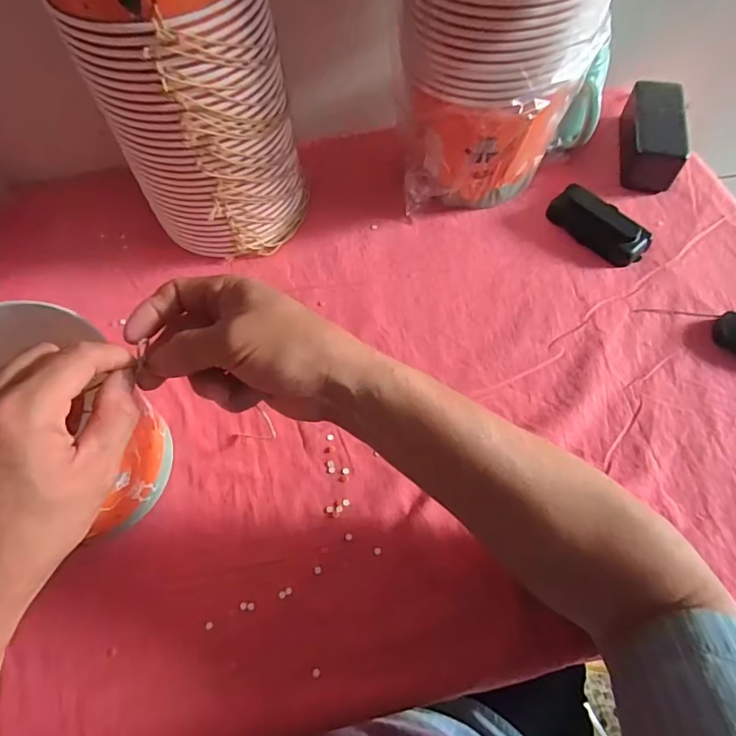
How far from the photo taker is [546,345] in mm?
467

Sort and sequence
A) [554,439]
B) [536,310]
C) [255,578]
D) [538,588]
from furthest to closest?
1. [536,310]
2. [554,439]
3. [255,578]
4. [538,588]

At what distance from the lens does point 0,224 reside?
0.54m

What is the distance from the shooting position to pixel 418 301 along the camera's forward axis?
19.50 inches

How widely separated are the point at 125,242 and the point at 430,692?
52.3cm

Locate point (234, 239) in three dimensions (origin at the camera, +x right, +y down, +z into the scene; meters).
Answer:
(-0.138, -0.133, 0.500)

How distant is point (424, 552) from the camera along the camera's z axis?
1.266 feet

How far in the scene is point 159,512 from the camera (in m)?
0.40

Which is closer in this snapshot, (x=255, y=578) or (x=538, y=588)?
(x=538, y=588)

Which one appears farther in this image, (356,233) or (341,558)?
(356,233)

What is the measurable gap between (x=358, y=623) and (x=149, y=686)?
155 mm

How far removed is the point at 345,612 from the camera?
37.1 cm

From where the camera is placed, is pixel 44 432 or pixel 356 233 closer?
pixel 44 432

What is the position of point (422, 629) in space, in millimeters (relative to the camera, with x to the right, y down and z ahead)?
(41, 198, 368)

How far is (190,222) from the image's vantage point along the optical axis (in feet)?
1.59

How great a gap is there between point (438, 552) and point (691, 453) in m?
0.24

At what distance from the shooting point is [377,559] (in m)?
0.39

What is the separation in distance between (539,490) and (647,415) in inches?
8.09

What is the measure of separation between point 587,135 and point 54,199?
1.968ft

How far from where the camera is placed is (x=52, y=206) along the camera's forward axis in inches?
21.64

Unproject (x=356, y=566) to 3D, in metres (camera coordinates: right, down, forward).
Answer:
(-0.009, 0.156, 0.383)

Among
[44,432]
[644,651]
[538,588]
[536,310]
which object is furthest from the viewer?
[536,310]

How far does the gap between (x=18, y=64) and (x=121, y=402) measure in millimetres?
466
